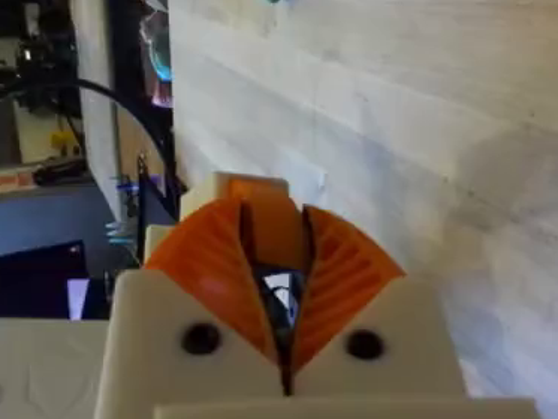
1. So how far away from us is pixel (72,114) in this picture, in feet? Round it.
15 feet
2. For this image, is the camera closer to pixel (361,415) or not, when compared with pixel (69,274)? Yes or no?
Yes
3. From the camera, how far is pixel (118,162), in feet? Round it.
7 feet
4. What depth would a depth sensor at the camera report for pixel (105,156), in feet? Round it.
8 feet
